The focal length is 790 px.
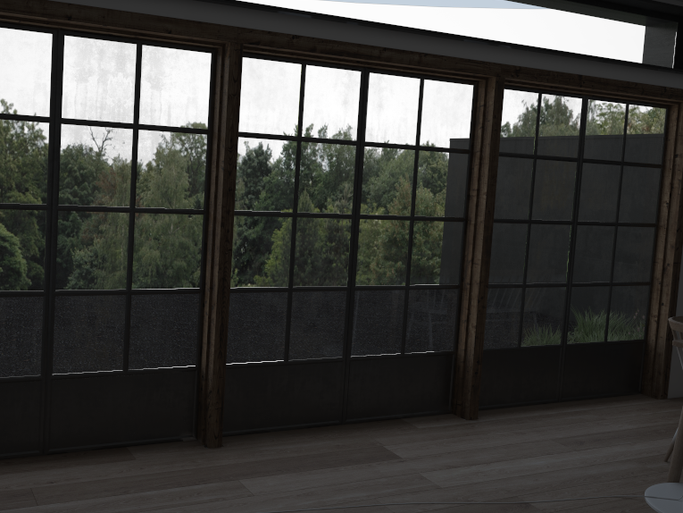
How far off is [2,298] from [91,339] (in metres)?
0.50

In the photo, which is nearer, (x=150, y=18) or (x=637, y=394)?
(x=150, y=18)

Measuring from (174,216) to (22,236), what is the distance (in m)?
0.79

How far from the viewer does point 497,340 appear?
5404 millimetres

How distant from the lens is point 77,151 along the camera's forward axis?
385 cm

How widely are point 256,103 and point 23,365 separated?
72.8 inches

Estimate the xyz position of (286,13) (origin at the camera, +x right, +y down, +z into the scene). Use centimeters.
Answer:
(-30, -129, 417)

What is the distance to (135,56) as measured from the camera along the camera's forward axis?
3.94 meters

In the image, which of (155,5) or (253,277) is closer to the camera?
(155,5)

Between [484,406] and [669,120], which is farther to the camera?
[669,120]

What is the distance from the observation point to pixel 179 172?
4.14 m

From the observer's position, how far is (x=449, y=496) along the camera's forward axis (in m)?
3.89

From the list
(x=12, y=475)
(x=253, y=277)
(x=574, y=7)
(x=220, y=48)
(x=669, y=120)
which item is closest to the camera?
(x=12, y=475)

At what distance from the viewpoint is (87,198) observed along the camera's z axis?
12.8 ft

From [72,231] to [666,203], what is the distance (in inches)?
168

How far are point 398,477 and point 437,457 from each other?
16.8 inches

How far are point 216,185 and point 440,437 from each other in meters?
2.01

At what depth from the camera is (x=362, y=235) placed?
15.6 feet

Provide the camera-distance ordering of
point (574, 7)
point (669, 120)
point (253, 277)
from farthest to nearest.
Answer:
point (669, 120) > point (574, 7) > point (253, 277)

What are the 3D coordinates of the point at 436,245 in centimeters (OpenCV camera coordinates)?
(59, -7, 505)

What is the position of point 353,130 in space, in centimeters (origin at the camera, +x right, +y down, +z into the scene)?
(7, -74, 465)

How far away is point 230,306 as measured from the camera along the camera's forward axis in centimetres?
438

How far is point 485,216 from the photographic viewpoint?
16.5ft
